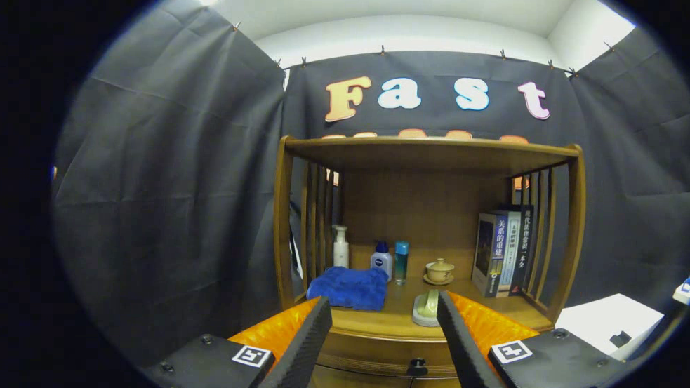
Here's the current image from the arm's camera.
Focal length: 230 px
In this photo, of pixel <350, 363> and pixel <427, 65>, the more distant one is pixel <427, 65>.
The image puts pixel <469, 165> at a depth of 20 inches.
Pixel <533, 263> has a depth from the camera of 15 inches.
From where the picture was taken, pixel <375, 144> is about 15 inches away.
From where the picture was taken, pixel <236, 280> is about 37 inches away.
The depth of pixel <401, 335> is 13 inches.
